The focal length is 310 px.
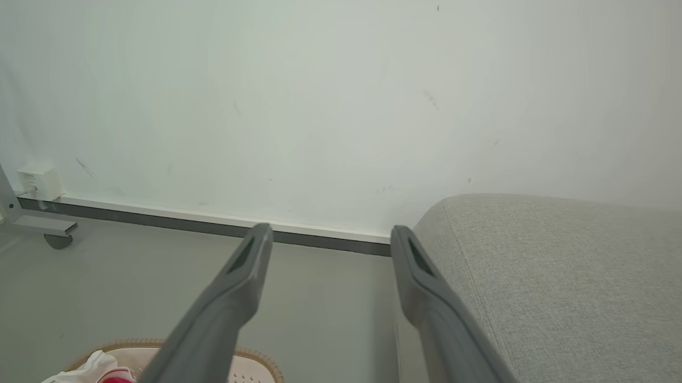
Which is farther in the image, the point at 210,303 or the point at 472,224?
the point at 472,224

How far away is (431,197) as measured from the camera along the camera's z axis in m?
0.75

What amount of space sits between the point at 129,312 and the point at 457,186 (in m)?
0.79

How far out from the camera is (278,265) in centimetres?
78.2

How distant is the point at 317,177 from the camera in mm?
762

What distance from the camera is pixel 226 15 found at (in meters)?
0.62

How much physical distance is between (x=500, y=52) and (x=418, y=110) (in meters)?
0.18

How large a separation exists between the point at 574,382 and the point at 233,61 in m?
0.73

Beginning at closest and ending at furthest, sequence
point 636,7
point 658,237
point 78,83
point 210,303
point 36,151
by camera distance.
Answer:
point 210,303
point 658,237
point 636,7
point 78,83
point 36,151

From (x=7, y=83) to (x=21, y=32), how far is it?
0.16 m

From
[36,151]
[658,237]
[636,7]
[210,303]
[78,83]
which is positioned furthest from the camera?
[36,151]

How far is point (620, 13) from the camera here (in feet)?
1.77

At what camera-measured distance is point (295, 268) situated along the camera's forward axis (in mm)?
779

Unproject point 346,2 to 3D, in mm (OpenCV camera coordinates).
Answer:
(10, -355, 590)

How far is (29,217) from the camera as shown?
2.482 feet

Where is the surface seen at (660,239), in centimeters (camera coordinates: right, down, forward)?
(37.2, 5.5, 33.7)

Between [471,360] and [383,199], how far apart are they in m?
0.71

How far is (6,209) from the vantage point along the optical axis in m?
0.72

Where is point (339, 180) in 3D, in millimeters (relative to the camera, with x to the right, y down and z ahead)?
(-5, -27, 758)

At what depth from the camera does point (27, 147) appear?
2.679 ft

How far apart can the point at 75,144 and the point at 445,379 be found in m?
1.06

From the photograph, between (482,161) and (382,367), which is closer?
(382,367)

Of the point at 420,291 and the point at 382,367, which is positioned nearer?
the point at 420,291
